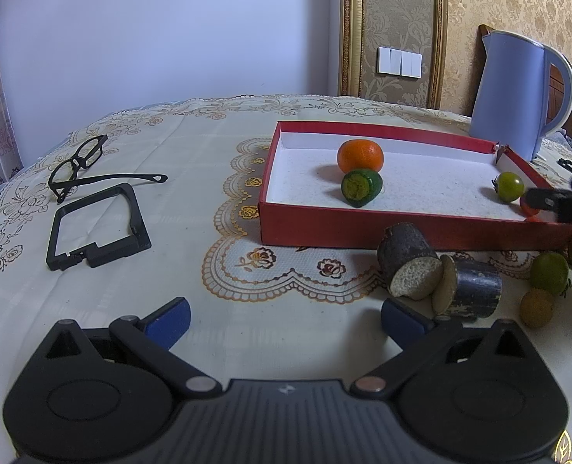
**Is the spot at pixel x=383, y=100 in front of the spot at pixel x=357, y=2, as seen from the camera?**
Nope

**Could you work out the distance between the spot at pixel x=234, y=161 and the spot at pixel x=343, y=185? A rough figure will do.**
14 centimeters

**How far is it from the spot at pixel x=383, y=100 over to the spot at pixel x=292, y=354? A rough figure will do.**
93 centimeters

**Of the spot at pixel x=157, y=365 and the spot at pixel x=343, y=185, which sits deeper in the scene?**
The spot at pixel x=343, y=185

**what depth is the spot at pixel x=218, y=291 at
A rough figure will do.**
16 centimeters

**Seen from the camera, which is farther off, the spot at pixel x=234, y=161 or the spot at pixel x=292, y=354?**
The spot at pixel x=234, y=161

